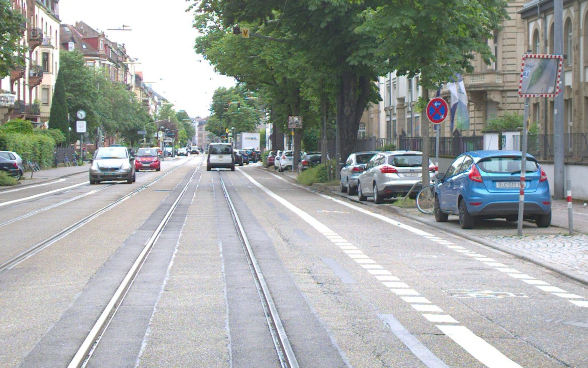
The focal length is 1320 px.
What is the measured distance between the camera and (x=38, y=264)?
1654 centimetres

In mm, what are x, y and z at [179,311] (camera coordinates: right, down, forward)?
(-1035, 1150, 11926)

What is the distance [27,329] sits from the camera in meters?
10.7

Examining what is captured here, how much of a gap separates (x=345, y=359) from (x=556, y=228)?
15.7m

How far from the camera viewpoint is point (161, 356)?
9.45 meters

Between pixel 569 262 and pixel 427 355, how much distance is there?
356 inches

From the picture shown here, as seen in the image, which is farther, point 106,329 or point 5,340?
point 106,329

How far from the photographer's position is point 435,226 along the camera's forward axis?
86.2 ft

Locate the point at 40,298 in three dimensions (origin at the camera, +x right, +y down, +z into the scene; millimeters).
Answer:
(-2487, 1110, 12850)

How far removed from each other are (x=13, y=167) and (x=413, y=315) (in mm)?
42809

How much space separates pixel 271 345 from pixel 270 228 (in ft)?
45.9

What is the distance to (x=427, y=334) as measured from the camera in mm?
11025

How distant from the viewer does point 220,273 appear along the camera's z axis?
1554cm

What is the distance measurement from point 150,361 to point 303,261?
8274 millimetres

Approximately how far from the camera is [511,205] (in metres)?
24.1

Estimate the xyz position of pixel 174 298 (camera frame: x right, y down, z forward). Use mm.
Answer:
(-1180, 1117, 12944)

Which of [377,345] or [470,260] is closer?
[377,345]

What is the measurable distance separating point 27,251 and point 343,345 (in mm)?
9310

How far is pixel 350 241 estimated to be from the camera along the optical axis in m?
20.7

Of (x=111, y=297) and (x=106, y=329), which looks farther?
(x=111, y=297)

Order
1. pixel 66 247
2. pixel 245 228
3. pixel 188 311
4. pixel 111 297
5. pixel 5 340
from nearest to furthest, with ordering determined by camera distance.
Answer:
1. pixel 5 340
2. pixel 188 311
3. pixel 111 297
4. pixel 66 247
5. pixel 245 228

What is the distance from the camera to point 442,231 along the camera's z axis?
81.7 feet

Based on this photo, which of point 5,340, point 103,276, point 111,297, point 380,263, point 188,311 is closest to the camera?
point 5,340
